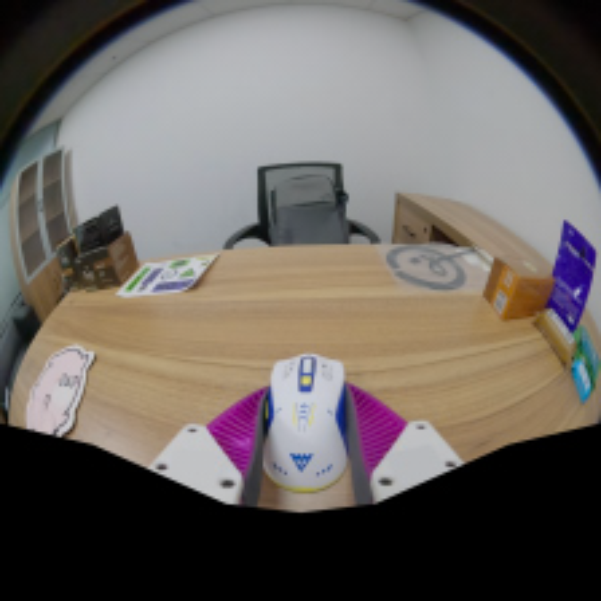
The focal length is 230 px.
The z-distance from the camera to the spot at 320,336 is 26.1 centimeters.
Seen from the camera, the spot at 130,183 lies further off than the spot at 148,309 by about 96.6 centimeters.
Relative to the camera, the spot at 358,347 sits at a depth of 24.3 centimeters.
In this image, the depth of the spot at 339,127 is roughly 113.5 centimeters.
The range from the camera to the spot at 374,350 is 23.9 centimeters.
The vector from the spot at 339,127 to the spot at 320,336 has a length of 142.0 centimeters.
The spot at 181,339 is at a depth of 26.6 centimeters.
